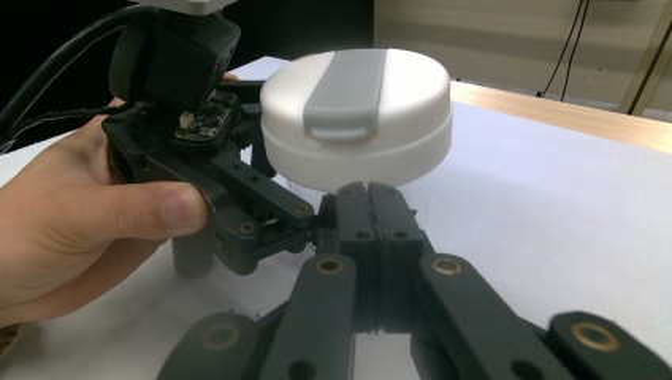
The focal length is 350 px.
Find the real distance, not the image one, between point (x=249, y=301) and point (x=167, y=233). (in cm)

9.4

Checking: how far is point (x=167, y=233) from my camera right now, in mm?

119

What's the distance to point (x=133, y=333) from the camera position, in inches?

7.5

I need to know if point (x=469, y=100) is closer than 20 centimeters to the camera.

no

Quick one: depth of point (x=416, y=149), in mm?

115

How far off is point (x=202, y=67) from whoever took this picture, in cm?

12.4

